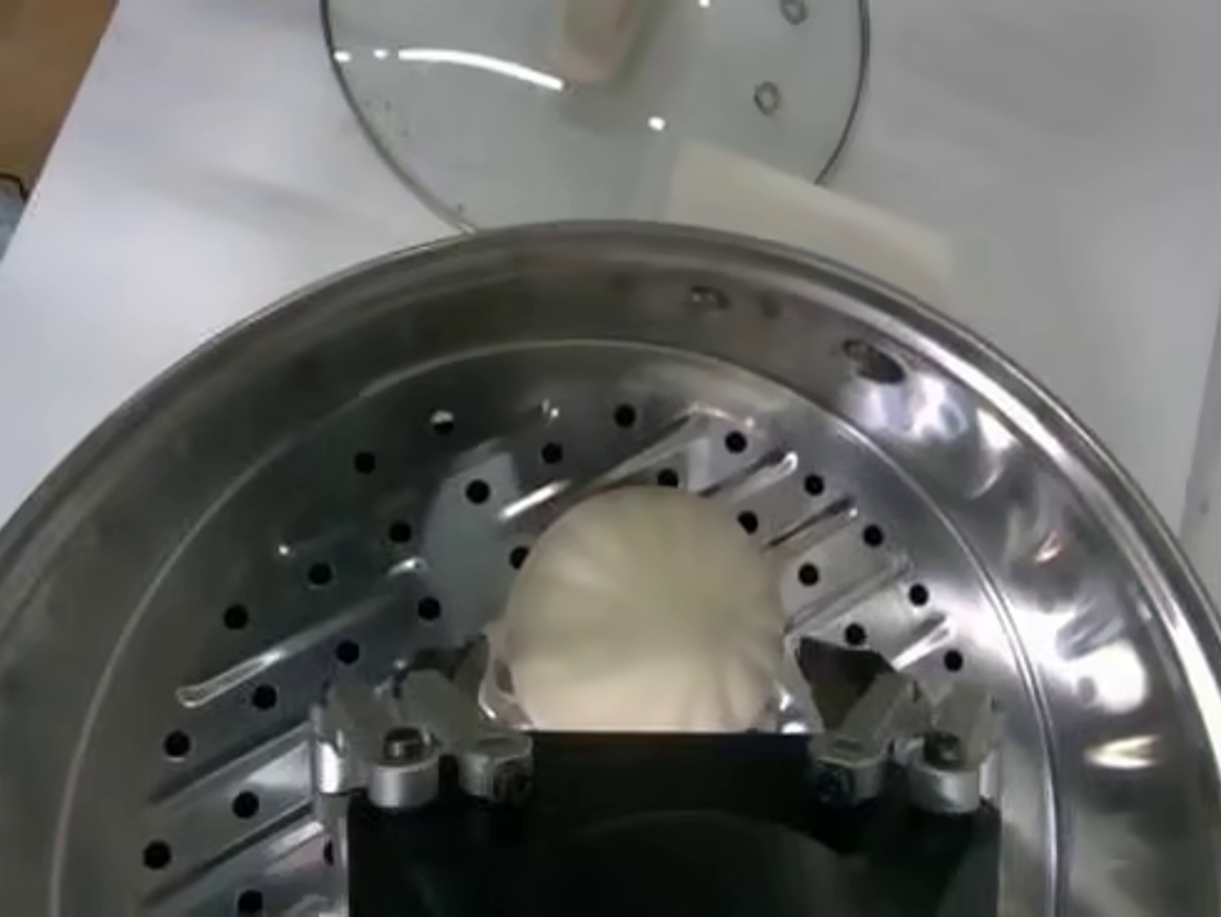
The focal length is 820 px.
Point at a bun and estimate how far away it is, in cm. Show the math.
Location: (624, 636)
Edges: (504, 609), (783, 609)
Apparent size = 783 - 504 = 279 px
Actual size ≈ 7.3 cm
Distance = focal length * actual size / apparent size = 820 * 7.3 / 279 = 21.5 cm
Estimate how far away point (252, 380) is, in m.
0.173
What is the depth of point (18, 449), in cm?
36.0
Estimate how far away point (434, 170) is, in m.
0.399
